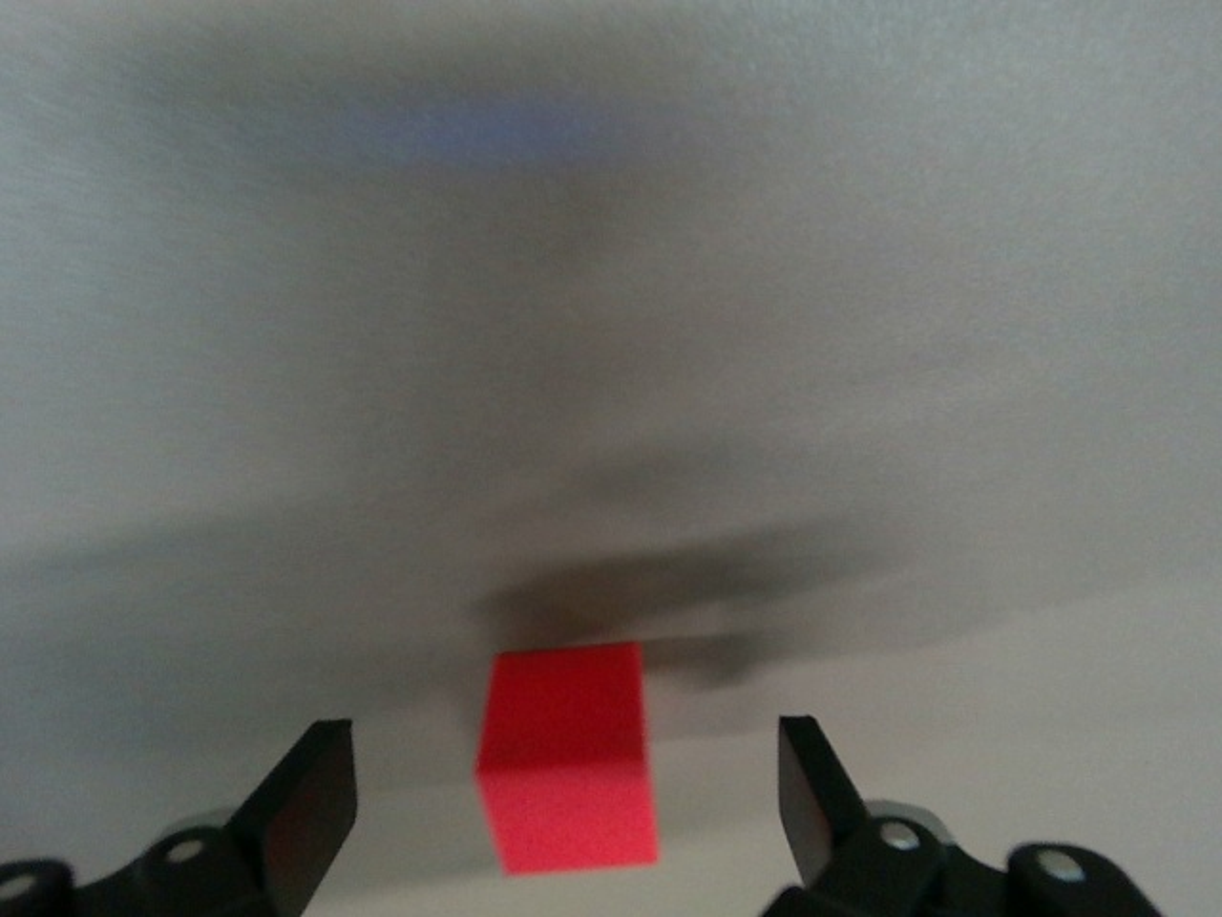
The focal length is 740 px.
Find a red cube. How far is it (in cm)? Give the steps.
Position in the image: (562, 768)
Opposite edges: (553, 649), (571, 868)
Apparent size = sqrt((571 - 553)^2 + (868 - 649)^2) = 220 px
True size ≈ 4.8 cm
Depth = focal length * true size / apparent size = 740 * 4.8 / 220 = 16.1 cm
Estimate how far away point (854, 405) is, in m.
0.147
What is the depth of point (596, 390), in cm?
14.5
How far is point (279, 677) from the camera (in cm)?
18.4
